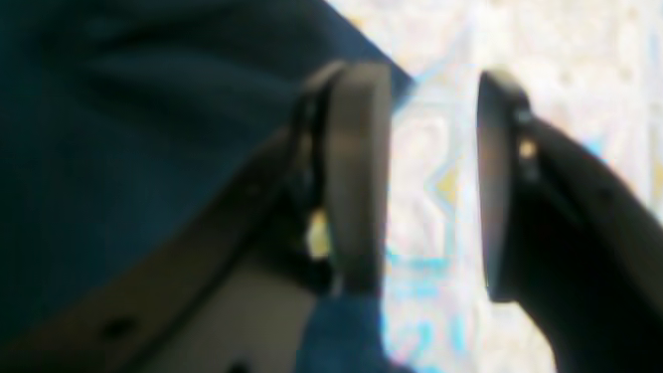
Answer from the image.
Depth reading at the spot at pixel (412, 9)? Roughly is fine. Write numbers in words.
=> Two hundred thirty-two millimetres
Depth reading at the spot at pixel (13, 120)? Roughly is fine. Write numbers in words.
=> Two hundred twelve millimetres
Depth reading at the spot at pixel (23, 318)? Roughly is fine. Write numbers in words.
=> Two hundred ten millimetres
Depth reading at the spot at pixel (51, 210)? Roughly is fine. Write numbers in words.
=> Two hundred eleven millimetres
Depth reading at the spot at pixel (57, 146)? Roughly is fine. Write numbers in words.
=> Two hundred twelve millimetres
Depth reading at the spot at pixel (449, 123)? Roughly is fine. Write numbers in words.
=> Two hundred thirty-two millimetres
